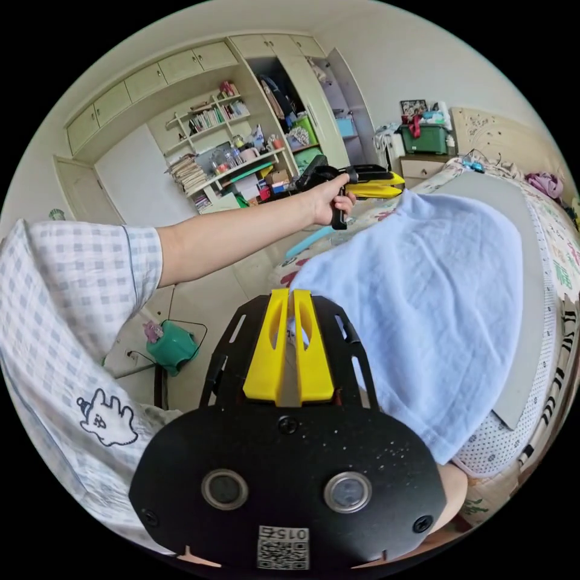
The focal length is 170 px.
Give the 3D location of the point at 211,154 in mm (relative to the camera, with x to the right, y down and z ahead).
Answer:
(-1343, -2468, 2193)

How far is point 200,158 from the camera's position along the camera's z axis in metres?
2.16

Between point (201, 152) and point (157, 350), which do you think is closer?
point (157, 350)

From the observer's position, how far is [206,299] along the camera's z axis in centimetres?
228.6

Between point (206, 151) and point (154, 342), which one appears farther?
point (206, 151)

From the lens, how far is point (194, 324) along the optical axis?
1946 millimetres

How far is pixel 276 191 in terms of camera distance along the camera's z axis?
2675 mm

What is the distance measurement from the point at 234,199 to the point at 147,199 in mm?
1958

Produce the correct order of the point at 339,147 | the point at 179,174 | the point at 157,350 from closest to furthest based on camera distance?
the point at 157,350 < the point at 179,174 < the point at 339,147

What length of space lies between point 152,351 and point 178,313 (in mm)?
1093

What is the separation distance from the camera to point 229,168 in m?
2.23

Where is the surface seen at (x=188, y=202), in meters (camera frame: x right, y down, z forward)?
(-1.947, -1.822, 2.703)

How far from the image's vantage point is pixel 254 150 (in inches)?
85.10

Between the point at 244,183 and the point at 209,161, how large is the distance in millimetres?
769

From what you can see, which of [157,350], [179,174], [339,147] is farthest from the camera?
[339,147]

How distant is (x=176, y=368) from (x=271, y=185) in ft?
10.28

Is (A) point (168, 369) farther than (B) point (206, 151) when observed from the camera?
No

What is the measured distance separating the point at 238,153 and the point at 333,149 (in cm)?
180.3

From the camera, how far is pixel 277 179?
2.58 metres

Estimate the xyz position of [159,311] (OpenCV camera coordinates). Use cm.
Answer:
(-210.2, 26.1, 232.6)

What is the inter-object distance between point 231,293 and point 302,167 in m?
2.56

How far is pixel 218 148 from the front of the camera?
2.16m

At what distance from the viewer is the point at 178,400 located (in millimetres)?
1222
